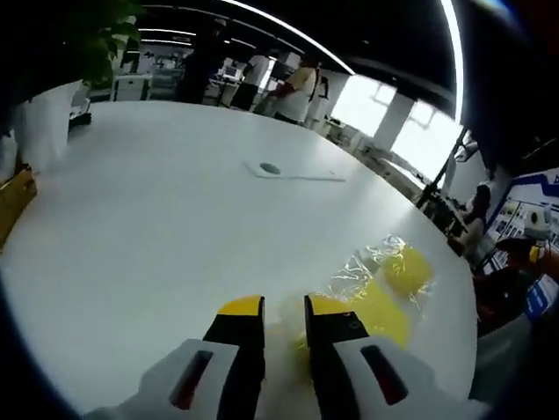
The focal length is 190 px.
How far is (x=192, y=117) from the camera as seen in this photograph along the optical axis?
18.54 inches

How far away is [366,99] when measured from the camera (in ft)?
14.181

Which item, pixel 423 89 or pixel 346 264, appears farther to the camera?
pixel 423 89

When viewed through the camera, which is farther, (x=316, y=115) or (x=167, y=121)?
(x=316, y=115)

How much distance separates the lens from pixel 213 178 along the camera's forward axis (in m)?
0.258

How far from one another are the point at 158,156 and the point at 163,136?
0.097 meters

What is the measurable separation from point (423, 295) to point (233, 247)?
300mm

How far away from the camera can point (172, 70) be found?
1823 mm

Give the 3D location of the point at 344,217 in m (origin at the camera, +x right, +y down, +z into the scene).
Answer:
(0.112, 0.014, 0.311)

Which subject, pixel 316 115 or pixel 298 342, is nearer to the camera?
pixel 298 342

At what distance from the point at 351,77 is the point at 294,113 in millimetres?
4708

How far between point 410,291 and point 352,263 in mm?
102

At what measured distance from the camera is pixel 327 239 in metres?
0.243

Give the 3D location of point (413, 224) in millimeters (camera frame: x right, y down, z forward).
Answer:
(410, 46, 463)

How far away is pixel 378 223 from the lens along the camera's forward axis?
35.4cm

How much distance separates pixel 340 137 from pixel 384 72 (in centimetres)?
228.9

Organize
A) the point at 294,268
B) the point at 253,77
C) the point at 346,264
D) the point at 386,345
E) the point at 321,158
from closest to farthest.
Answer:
the point at 386,345 < the point at 294,268 < the point at 346,264 < the point at 321,158 < the point at 253,77

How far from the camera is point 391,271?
212 mm

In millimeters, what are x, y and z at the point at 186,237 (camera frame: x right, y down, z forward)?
(-89, 26, 162)

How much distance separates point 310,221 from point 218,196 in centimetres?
13.1

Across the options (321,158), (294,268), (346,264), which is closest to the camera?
(294,268)

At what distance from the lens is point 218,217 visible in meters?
0.200

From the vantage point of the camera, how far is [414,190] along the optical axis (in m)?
1.705
